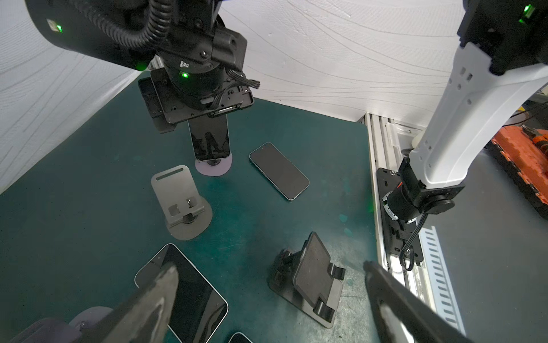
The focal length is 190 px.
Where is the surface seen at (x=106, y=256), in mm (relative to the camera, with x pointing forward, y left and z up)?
(321, 276, -143)

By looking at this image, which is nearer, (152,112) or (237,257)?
(152,112)

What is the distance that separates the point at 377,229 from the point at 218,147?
0.364 m

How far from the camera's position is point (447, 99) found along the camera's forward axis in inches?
9.41

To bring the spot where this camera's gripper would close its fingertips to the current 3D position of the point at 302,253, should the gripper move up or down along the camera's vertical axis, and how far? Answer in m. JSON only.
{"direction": "down", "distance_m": 0.053}

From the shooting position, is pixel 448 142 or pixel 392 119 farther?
pixel 392 119

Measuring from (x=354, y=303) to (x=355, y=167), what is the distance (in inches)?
11.08

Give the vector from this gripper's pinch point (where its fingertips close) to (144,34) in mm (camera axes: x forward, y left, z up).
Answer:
(22, 78, 126)

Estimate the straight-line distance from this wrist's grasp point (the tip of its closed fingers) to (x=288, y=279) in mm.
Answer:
269

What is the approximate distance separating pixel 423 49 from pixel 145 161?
0.697 meters

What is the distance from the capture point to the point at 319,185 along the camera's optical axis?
0.447m

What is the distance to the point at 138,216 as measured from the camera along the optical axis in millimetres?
362

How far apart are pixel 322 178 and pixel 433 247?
25.3 centimetres

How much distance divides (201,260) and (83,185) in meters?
0.283

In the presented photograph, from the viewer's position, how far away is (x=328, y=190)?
442 mm

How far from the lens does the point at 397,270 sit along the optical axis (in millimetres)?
361

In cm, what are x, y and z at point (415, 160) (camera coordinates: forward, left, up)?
(31.1, -23.6, 0.8)

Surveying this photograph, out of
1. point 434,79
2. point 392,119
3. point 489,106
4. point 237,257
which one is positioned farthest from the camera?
point 392,119

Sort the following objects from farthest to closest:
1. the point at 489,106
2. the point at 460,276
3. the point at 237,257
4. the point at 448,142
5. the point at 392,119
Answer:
the point at 392,119 > the point at 460,276 > the point at 237,257 > the point at 448,142 > the point at 489,106

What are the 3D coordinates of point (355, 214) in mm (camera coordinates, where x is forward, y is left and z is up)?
(415, -183, -100)

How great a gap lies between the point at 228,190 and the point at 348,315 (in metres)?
0.301

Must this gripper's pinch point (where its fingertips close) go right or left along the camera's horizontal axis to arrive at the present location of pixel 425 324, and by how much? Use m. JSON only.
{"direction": "right", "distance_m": 0.050}

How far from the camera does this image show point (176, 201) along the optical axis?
311 mm

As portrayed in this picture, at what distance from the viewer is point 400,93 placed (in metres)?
0.547

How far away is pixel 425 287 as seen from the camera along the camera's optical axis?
1.142ft

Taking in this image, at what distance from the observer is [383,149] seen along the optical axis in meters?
0.533

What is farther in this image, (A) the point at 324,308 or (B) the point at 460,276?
(B) the point at 460,276
